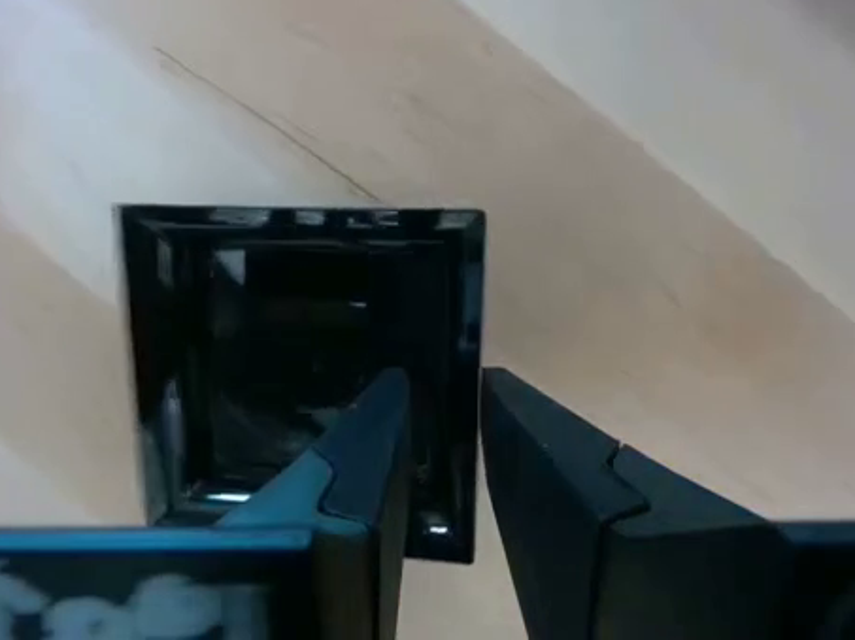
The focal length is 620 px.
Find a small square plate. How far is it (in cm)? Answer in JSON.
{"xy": [291, 299], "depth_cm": 11.3}
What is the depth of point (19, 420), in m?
0.139
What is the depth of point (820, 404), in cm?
11.0
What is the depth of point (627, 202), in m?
0.109
